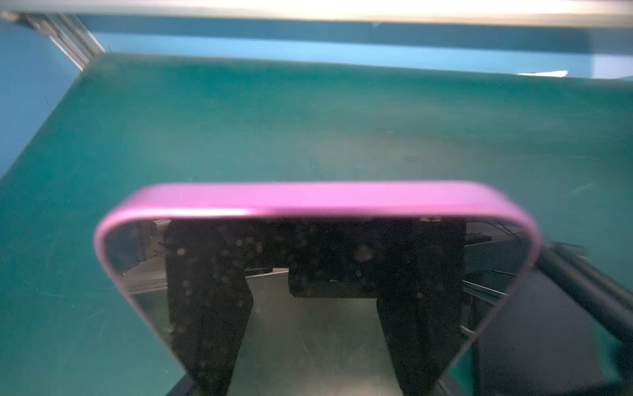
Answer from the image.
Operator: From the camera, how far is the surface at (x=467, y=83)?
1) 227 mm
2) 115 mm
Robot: 1) 227 mm
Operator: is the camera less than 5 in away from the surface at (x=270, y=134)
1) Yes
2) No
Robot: 2) No
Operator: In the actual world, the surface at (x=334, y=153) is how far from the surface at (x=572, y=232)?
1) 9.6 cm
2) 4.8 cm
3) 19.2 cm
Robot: 3) 19.2 cm
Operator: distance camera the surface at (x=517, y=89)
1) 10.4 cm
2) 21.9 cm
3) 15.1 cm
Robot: 2) 21.9 cm
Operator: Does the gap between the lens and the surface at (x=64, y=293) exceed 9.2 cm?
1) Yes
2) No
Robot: 1) Yes
